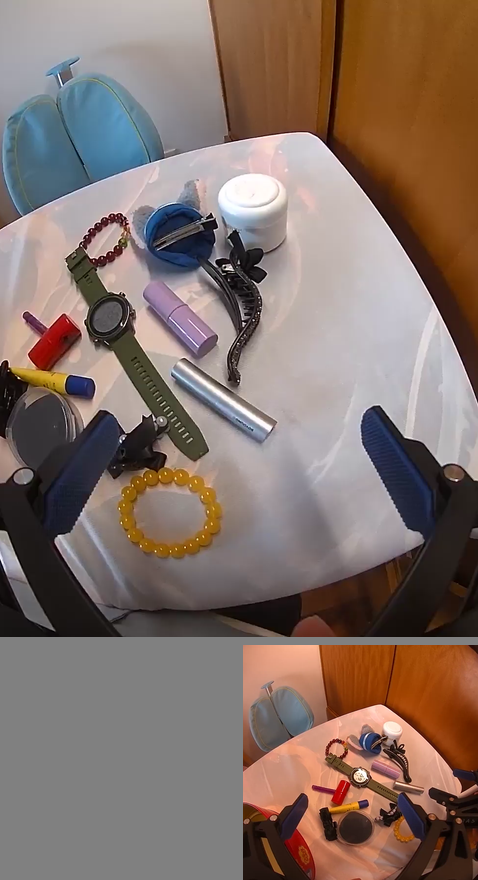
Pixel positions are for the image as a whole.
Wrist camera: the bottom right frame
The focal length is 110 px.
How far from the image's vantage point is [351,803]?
0.737 ft

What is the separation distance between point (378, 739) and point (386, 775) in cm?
9.6

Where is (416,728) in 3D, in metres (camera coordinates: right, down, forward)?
(0.240, -0.145, 0.412)

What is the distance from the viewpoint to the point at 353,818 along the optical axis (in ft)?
0.67

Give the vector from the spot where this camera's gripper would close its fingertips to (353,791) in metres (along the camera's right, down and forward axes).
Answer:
(-0.006, 0.031, 0.124)

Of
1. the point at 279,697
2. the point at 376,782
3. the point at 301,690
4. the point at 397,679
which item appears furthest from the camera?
the point at 301,690

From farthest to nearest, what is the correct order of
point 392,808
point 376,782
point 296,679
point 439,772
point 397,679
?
point 296,679
point 397,679
point 439,772
point 376,782
point 392,808

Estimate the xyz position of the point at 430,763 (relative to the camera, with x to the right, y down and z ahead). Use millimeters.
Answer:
(227, 2, 311)

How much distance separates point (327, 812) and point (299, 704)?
658 millimetres

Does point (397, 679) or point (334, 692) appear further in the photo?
point (334, 692)

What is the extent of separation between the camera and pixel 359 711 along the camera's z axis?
0.41 metres

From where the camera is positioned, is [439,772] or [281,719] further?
[281,719]

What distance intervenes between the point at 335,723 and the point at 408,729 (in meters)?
0.27

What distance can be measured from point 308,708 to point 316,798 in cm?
60.6

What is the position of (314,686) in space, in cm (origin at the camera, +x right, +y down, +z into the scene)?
(-41.6, -72.5, 79.9)

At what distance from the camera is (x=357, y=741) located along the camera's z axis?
11.75 inches

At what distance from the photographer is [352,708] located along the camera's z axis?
0.70 meters

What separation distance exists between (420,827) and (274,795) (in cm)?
32.5

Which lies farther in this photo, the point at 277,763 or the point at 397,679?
the point at 397,679

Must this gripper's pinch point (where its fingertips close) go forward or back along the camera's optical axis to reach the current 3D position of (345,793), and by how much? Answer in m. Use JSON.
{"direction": "forward", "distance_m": 0.103}

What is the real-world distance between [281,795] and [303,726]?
0.58 m

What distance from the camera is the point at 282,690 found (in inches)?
16.99

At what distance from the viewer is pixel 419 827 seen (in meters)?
0.07

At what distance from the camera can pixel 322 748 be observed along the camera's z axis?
31.0cm

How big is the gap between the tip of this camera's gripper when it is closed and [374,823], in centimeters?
12.6

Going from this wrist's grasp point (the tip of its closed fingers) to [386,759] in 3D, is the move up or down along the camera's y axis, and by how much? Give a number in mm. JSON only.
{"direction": "up", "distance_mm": 43}

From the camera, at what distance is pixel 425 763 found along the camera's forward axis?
0.31m
